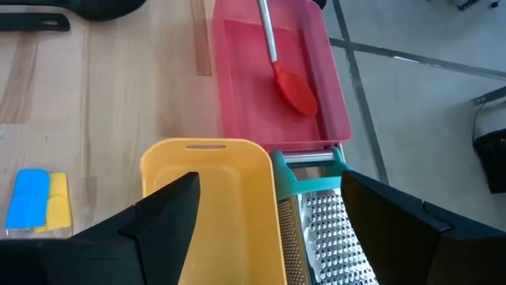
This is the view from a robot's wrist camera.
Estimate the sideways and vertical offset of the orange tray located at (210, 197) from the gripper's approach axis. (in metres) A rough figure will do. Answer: Left 0.07 m, down 0.13 m
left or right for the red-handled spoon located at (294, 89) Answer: Right
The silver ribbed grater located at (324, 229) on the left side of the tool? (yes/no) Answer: No
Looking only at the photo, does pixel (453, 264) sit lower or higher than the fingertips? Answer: Lower
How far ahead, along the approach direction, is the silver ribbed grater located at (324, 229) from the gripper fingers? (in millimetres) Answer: 143 mm
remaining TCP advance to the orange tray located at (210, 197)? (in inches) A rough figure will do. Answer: 8 in
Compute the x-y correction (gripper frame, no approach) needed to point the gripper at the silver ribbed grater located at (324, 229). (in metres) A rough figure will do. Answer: Right 0.07 m, down 0.14 m
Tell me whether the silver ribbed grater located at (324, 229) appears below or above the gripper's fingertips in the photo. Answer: Below
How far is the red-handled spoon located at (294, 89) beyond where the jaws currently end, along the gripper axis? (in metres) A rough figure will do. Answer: 0.34 m
